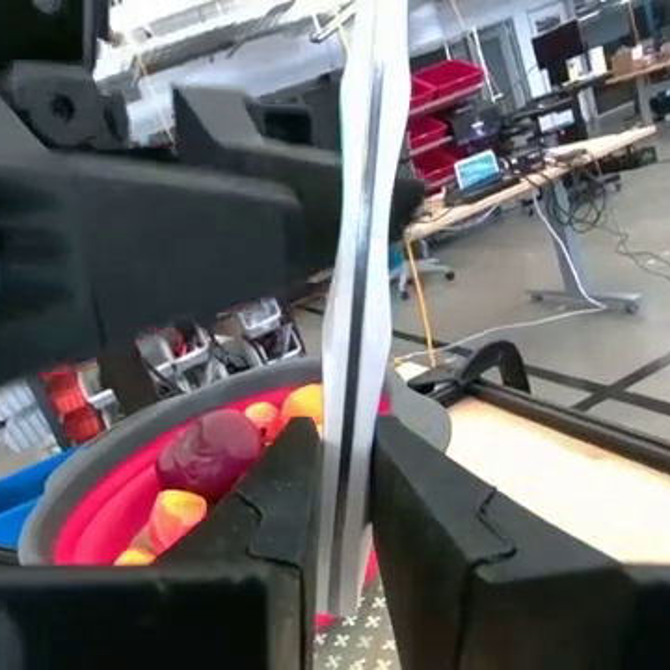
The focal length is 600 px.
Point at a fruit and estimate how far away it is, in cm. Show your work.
Position in the image: (207, 458)
Endpoints: (178, 488), (248, 419)
Span in pixels = sqrt((248 - 178)**2 + (488 - 419)**2) = 98 px
Real span ~ 4.9 cm
Distance from the camera = focal length * real span / span in pixels = 600 * 4.9 / 98 = 30.0 cm
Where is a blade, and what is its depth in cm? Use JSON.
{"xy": [376, 84], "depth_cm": 8.4}
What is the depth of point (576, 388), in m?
2.394
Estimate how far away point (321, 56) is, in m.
5.121
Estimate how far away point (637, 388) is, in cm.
223.3
